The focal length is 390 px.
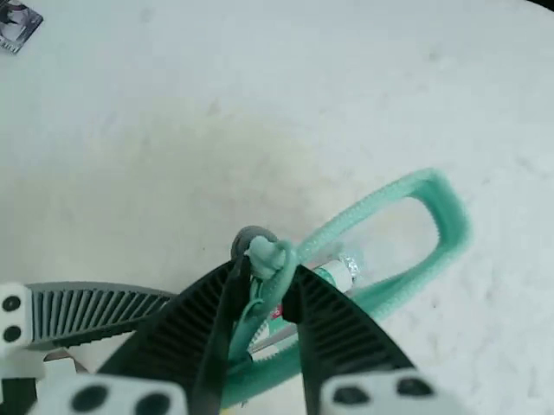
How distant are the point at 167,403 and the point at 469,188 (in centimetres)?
33.6

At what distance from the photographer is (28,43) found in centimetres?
36.7

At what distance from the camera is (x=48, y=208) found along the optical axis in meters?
0.351

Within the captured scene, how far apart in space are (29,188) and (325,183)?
268mm

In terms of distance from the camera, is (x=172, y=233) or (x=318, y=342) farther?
(x=172, y=233)

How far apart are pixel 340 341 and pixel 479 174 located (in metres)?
0.307

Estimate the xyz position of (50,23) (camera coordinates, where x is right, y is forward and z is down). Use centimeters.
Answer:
(-22.2, 36.9, -17.5)

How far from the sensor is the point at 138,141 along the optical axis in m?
0.361

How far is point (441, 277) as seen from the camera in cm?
33.7

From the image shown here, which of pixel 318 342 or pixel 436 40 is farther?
pixel 436 40

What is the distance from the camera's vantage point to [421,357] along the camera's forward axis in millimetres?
330

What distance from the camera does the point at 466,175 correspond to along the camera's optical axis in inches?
13.73

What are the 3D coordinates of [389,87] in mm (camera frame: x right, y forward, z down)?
(96, 357, -110)

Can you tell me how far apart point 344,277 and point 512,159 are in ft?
0.615

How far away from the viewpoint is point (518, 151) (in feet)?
1.156

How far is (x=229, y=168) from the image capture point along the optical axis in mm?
356

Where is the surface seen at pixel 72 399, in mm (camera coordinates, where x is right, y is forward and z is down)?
(-38, 69, 34)

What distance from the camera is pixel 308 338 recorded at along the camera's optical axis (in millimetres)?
97

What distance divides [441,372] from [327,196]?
176 millimetres

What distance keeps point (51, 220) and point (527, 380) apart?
43.4cm

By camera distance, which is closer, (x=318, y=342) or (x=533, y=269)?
(x=318, y=342)
